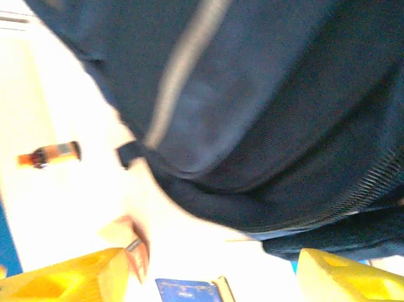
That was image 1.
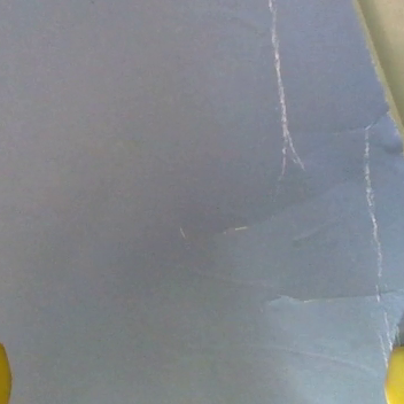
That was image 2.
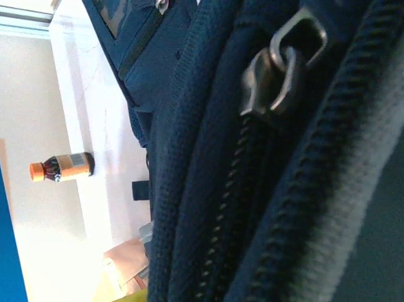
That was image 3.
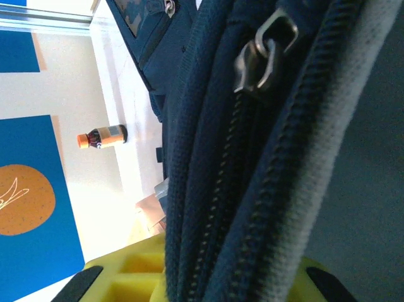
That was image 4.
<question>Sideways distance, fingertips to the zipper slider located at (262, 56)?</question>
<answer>right: 13 millimeters</answer>
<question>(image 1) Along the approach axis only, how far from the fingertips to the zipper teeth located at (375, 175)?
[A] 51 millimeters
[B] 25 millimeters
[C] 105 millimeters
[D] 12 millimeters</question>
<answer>[B] 25 millimeters</answer>
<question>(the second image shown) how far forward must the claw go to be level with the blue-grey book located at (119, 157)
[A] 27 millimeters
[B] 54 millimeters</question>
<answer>[A] 27 millimeters</answer>
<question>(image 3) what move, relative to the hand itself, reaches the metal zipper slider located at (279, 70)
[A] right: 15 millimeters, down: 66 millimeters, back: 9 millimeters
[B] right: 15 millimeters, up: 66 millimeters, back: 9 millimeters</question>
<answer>[B] right: 15 millimeters, up: 66 millimeters, back: 9 millimeters</answer>
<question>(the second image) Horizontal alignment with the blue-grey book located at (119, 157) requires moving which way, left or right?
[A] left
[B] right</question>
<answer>[A] left</answer>
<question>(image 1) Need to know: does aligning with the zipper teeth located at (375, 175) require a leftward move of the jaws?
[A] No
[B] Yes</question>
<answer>[A] No</answer>
